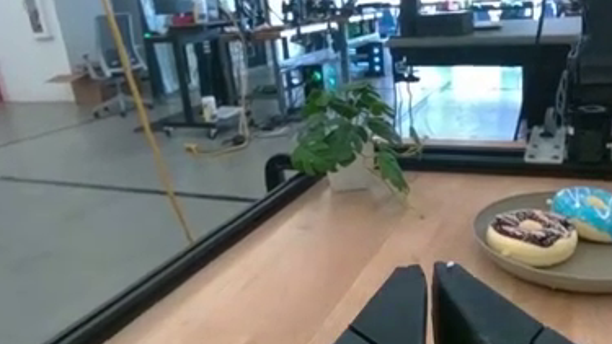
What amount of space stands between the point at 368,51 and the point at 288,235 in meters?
3.92

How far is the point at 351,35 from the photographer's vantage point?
4.32 m

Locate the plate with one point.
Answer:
(585, 264)

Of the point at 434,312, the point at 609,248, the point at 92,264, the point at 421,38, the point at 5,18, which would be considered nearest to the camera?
the point at 434,312

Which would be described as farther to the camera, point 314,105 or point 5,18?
point 5,18

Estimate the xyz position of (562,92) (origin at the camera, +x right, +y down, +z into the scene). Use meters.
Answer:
(0.339, -0.107, 0.664)

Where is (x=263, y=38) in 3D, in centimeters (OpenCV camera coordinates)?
(-28.3, -93.4, 378.1)

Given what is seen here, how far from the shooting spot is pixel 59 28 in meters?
5.18

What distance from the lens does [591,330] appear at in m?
0.36

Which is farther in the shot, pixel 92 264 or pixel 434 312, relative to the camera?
pixel 92 264

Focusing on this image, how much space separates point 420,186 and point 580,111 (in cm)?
22.5

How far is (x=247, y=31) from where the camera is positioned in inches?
148.21

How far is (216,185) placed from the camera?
298.3 cm

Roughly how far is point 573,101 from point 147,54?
4.18 meters

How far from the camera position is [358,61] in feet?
14.25

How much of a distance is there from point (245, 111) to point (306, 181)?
3124mm

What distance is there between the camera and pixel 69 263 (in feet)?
7.53

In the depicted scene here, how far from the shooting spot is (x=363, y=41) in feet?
13.91
